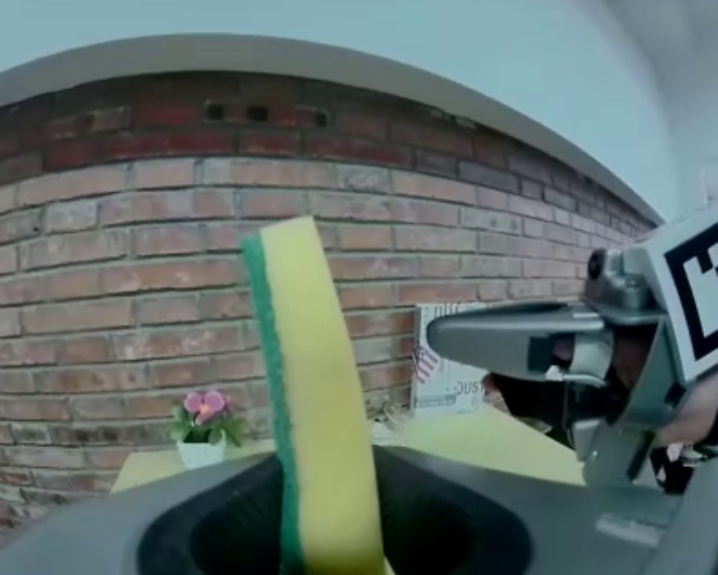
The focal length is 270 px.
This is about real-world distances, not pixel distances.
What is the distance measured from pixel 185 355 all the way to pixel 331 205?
1.265 ft

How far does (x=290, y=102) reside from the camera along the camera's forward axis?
18.20 inches

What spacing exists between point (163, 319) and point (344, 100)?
0.54 meters

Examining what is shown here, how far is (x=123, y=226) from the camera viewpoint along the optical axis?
35.8 centimetres

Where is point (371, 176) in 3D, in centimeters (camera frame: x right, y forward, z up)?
(2.8, 53.9, 22.3)

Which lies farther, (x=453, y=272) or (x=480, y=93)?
(x=453, y=272)

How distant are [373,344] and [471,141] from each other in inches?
21.83

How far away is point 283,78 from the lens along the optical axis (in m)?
0.45

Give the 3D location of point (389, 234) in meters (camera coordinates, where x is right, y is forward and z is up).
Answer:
(0.064, 0.564, 0.110)

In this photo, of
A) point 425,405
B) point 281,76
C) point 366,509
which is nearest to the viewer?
point 366,509

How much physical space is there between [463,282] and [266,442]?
1.869 feet

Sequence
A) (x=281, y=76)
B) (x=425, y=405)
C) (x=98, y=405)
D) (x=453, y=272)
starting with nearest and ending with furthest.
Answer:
(x=98, y=405) → (x=281, y=76) → (x=425, y=405) → (x=453, y=272)

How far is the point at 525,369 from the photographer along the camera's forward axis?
0.449 ft

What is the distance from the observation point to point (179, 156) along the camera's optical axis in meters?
0.39

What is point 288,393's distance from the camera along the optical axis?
0.10 m

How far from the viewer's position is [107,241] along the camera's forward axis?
1.137ft

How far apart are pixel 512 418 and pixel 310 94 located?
804 mm

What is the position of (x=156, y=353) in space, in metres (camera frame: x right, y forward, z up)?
(-0.352, 0.387, -0.110)

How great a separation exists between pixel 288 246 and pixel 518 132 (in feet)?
2.52

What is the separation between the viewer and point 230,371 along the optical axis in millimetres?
444

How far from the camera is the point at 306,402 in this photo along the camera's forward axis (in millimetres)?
94

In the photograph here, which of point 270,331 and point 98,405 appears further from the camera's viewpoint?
point 98,405

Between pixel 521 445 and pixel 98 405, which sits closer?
pixel 98 405
